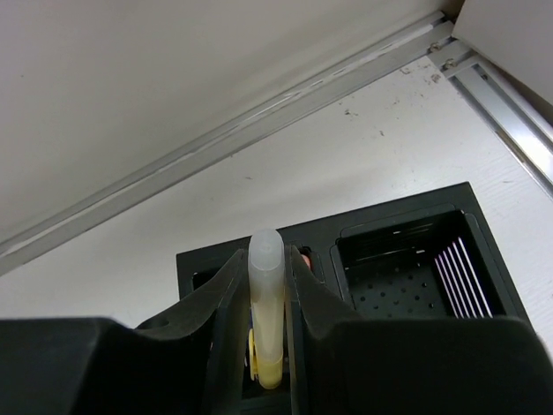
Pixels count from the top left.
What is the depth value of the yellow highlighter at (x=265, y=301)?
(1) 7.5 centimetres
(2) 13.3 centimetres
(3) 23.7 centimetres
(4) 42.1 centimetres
2
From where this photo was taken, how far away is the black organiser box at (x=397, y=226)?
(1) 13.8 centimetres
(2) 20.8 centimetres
2
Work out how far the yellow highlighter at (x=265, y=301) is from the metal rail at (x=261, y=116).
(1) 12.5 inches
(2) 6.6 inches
1
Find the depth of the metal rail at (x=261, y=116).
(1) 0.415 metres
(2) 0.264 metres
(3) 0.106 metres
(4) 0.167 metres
1
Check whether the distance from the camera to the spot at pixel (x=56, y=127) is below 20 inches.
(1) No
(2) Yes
2
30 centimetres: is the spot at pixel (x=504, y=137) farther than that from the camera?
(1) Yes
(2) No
1
